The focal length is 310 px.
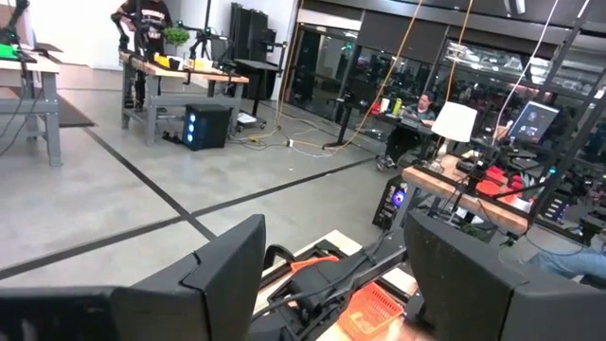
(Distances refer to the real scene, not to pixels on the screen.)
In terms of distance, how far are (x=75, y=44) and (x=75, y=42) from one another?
0.147ft

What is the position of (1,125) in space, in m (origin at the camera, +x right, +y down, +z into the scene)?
(-2.788, -0.441, 2.782)

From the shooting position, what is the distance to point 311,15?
5888mm

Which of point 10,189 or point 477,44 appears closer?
point 10,189

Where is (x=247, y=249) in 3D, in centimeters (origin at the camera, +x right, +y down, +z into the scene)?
(-1.6, 2.0, 8.3)

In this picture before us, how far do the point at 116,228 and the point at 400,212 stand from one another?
2105 mm

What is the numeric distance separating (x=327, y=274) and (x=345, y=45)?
588.2cm

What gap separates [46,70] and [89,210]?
43.82 inches

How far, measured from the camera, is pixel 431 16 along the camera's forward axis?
5.037 metres

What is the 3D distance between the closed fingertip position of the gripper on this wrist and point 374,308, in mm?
793

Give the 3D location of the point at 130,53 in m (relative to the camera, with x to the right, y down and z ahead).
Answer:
(-1.972, -1.347, 3.405)

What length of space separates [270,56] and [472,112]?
3748 millimetres

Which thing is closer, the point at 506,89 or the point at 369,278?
the point at 369,278

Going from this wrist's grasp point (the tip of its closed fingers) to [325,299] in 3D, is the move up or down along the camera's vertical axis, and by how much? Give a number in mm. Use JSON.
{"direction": "down", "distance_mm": 145}

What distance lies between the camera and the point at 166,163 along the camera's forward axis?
327.2 cm

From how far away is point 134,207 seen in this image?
2.441 metres

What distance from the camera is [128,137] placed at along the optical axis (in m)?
3.601

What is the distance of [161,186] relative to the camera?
283.8 cm

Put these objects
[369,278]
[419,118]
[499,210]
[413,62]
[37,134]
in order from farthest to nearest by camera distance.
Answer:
[413,62]
[419,118]
[37,134]
[499,210]
[369,278]

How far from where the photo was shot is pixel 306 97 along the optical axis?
6.291m

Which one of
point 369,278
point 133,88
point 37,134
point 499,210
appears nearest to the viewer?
point 369,278

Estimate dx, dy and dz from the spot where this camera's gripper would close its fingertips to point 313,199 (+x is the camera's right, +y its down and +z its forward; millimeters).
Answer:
(75, 263, 3275)

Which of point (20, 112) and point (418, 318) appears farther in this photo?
point (20, 112)

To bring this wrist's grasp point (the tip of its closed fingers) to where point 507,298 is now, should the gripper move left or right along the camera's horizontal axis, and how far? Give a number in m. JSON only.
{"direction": "right", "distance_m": 0.028}

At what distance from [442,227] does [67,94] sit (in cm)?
571.4

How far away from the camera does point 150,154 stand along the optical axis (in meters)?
3.360

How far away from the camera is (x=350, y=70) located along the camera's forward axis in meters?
5.605
